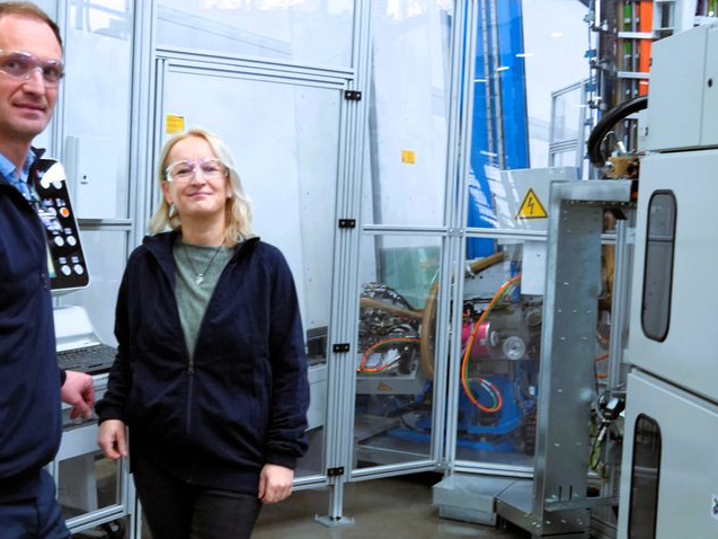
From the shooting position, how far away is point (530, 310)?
4130mm

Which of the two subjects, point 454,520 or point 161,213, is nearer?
point 161,213

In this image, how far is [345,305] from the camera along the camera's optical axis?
3738mm

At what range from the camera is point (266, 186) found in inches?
142

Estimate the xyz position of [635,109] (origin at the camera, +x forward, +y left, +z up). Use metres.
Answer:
(3.15, -1.02, 0.59)

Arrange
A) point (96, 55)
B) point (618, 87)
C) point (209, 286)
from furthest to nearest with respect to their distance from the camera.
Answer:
point (618, 87)
point (96, 55)
point (209, 286)

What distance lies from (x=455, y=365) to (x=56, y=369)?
2793mm

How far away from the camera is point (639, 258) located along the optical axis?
2.89m

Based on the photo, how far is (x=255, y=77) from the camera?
342cm

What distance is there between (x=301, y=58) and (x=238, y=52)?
299mm

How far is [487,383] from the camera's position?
13.7ft

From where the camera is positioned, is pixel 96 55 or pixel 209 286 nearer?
pixel 209 286

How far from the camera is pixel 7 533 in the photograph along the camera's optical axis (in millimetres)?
1355

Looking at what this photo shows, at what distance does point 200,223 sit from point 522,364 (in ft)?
8.36

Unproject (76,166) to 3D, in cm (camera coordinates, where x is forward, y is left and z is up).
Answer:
(298, 99, 36)

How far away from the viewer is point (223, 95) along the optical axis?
3.42 m

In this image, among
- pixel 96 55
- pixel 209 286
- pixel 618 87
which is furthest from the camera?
pixel 618 87

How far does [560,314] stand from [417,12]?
1544 mm

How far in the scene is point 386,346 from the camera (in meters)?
4.05

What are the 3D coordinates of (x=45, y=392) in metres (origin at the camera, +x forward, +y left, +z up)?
(1.42, 0.52, -0.20)

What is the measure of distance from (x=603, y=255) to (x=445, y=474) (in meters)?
1.32

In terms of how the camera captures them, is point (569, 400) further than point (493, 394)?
No

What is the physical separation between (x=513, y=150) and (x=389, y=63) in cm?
78
